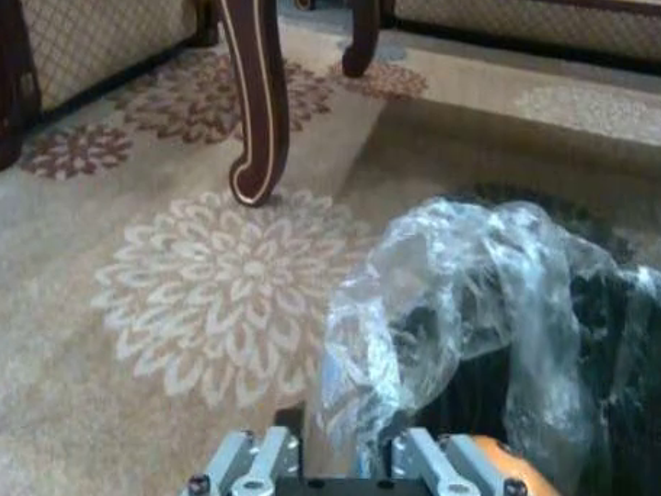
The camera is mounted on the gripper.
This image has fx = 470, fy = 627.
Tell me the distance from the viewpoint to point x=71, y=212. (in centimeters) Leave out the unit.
78.3

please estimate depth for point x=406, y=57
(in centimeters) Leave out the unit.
155.8

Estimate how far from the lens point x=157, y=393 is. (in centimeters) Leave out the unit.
52.2

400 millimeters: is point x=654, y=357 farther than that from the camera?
Nope.

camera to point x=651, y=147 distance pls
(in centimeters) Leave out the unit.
114.2

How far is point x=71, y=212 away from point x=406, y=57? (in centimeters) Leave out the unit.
111.7

